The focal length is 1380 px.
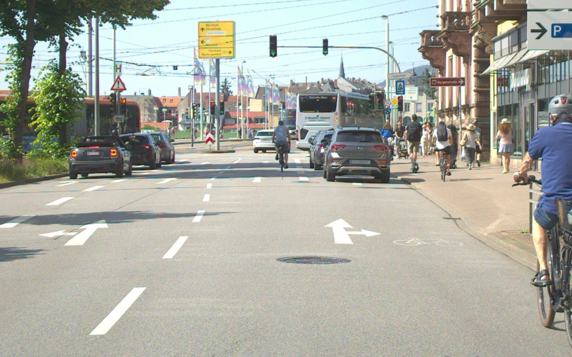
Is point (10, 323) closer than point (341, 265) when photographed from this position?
Yes

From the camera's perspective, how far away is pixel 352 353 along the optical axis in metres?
9.28

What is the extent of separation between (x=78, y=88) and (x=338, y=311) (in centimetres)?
4399

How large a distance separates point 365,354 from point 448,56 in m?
60.5

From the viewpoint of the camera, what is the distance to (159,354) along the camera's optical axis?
907 cm

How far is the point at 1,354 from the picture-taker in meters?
9.44

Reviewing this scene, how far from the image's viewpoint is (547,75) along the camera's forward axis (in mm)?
42387

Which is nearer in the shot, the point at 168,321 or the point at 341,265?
the point at 168,321

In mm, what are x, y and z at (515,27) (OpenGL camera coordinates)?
(8330, 5432, -49817)

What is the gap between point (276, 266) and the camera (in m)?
14.7

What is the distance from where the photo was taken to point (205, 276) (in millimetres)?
13616

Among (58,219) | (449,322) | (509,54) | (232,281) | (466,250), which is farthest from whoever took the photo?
(509,54)

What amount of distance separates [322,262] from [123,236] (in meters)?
4.40

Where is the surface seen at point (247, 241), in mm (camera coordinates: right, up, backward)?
(-498, -819, -17869)

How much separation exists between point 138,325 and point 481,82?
5149 cm

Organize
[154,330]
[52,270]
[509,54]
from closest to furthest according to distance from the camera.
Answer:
[154,330], [52,270], [509,54]

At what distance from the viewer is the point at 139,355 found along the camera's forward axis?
907 centimetres

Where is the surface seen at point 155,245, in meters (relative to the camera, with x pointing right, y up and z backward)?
(-1.66, -0.84, -17.47)

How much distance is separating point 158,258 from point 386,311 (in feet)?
16.4

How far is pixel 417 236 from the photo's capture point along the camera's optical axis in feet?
63.0

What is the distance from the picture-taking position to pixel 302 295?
1224 centimetres

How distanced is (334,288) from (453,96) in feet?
192
